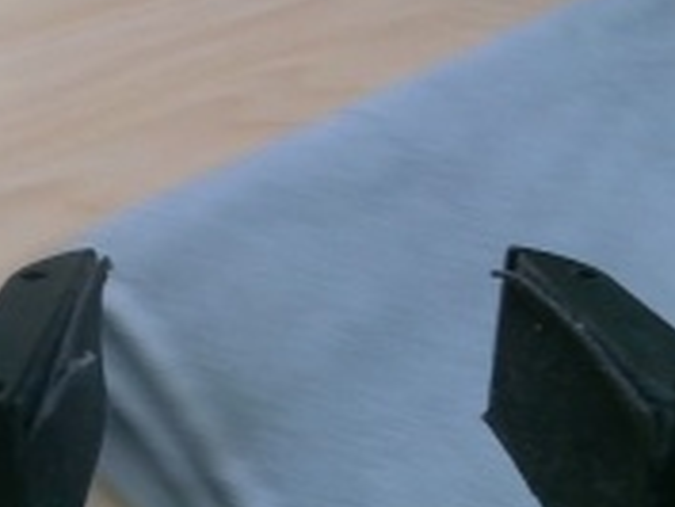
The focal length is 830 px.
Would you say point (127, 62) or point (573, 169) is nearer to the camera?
point (127, 62)

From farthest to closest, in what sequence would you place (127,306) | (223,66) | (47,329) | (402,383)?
1. (223,66)
2. (402,383)
3. (127,306)
4. (47,329)

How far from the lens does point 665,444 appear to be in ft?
0.24

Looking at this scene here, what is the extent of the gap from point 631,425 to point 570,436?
0.01 m

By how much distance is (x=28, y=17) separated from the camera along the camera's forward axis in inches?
10.69

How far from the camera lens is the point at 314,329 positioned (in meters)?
0.22

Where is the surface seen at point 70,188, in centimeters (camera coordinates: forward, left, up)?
(22.6, 7.6, 1.8)

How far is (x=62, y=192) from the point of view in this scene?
225mm

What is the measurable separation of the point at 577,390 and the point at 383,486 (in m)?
0.12

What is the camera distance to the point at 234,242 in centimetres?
22.8

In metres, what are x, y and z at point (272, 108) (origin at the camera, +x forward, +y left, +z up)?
(0.286, 0.023, 0.050)

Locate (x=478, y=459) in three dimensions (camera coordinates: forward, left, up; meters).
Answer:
(0.213, -0.034, -0.051)

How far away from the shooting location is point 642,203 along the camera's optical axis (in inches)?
12.54

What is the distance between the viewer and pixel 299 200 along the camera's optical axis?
25.0cm

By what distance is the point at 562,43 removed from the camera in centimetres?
37.8

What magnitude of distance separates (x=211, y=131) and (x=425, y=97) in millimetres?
89

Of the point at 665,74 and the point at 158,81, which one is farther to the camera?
the point at 665,74

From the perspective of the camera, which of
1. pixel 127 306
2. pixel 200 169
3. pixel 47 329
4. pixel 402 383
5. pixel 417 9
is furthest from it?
pixel 417 9

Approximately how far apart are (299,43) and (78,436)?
0.26 m

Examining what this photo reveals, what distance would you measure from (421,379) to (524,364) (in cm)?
12.7

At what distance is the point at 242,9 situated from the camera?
1.060ft

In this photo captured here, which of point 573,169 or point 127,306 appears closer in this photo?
point 127,306
